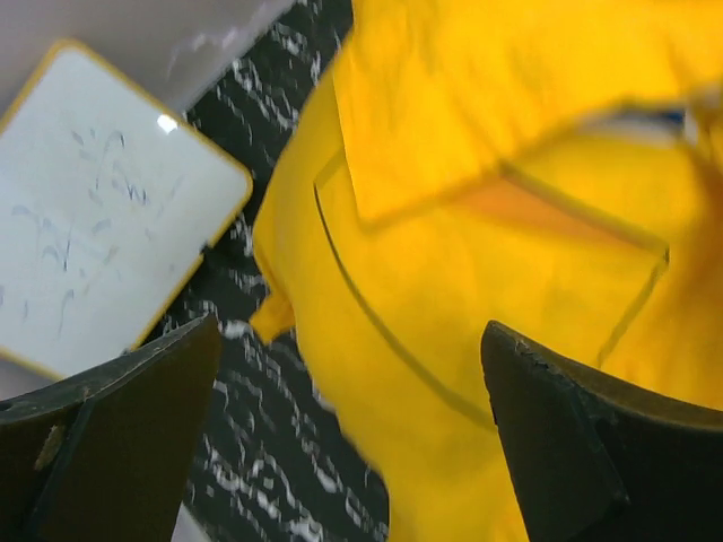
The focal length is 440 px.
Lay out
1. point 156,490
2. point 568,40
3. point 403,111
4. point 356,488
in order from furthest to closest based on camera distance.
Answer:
1. point 356,488
2. point 403,111
3. point 568,40
4. point 156,490

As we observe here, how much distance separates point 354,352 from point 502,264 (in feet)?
0.258

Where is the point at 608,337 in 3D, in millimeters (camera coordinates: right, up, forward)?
(94, -23, 162)

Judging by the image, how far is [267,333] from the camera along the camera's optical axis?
18.71 inches

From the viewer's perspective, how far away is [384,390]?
0.199 m

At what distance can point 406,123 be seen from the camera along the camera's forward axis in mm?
181

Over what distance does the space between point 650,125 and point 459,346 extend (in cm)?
10.2

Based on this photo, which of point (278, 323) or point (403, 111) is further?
point (278, 323)

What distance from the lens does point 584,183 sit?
15.4cm

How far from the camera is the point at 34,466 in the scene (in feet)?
0.209

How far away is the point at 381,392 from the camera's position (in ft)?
0.659

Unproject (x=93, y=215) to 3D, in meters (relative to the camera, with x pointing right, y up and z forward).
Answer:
(-0.255, 0.058, 0.430)

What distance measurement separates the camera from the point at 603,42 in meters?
0.141

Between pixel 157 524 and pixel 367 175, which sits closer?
pixel 157 524

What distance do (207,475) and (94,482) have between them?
0.462 metres

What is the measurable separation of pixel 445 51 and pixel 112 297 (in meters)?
0.417

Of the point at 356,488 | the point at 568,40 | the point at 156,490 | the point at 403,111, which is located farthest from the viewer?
the point at 356,488

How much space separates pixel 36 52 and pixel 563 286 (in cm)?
46.2

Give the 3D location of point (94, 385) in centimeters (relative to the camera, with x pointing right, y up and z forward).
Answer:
(-5.2, -2.2, 8.8)

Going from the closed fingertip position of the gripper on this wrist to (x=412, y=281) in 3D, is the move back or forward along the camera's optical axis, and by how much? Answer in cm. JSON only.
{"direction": "forward", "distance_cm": 3.5}

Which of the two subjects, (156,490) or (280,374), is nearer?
(156,490)

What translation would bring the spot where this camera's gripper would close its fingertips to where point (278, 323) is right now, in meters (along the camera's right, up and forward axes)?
(-0.078, -0.034, 0.322)

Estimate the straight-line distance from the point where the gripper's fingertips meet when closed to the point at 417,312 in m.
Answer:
0.045

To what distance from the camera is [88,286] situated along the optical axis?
44.6 cm

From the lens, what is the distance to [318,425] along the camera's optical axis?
1.528 ft

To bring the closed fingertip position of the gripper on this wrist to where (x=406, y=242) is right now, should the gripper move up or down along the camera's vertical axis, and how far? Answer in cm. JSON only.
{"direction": "up", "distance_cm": 3.2}

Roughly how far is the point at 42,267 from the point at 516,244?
45.2 cm
